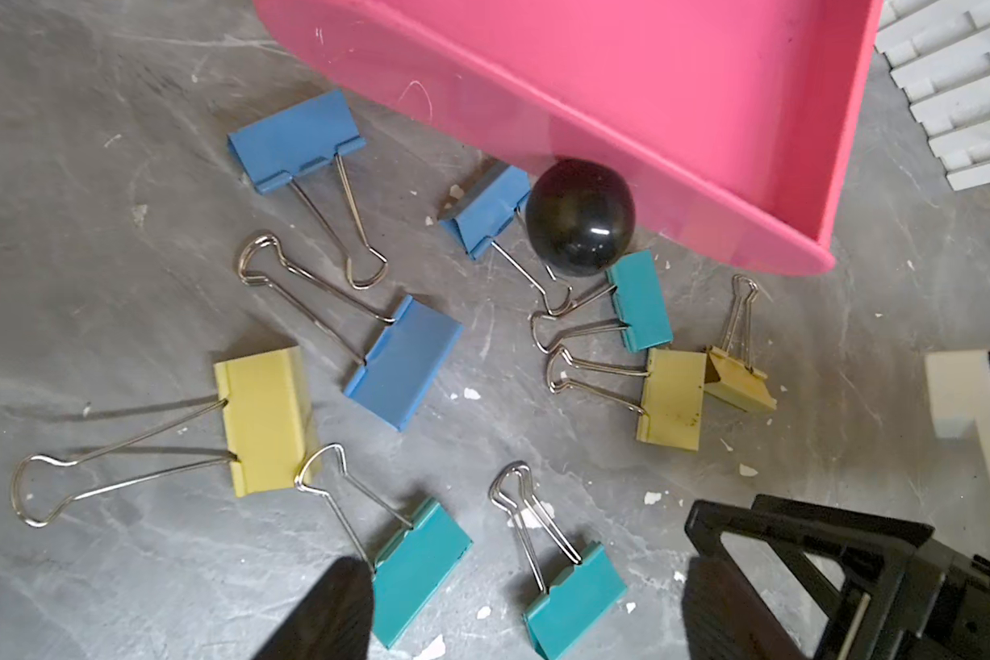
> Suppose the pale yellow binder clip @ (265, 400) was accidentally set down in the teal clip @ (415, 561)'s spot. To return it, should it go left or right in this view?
left
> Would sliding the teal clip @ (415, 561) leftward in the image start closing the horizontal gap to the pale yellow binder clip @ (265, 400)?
yes
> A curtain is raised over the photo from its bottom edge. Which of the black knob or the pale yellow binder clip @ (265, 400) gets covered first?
the pale yellow binder clip
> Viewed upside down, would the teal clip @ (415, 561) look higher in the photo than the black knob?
yes
